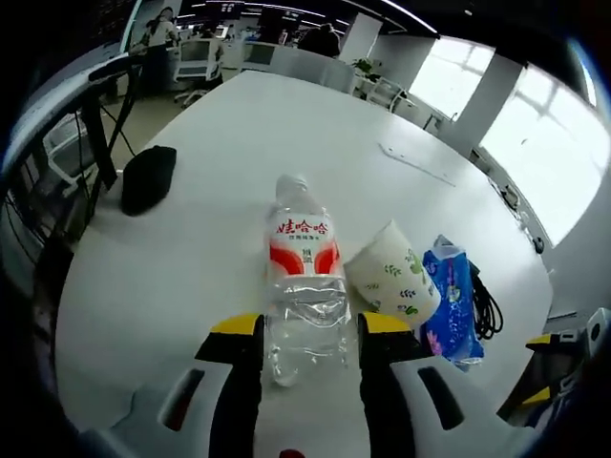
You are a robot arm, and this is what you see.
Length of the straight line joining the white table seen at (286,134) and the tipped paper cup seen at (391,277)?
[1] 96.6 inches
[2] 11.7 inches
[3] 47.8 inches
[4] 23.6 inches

2

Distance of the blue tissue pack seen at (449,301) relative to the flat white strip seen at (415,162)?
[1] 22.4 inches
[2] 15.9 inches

2

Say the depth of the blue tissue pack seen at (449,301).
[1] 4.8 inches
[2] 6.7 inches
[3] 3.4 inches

2

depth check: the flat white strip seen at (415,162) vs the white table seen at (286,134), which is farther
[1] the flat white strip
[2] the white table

1

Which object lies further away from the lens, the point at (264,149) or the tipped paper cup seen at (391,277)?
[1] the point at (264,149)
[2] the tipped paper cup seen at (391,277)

1

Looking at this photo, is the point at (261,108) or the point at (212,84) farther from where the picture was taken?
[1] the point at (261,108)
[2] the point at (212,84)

2

